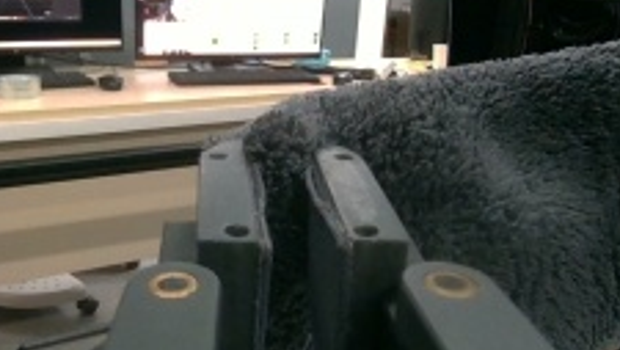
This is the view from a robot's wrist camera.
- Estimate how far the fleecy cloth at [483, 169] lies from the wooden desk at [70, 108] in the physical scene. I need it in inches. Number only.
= 50.0
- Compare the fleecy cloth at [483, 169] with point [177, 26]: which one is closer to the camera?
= fleecy cloth at [483, 169]
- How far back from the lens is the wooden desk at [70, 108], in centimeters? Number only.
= 126.5
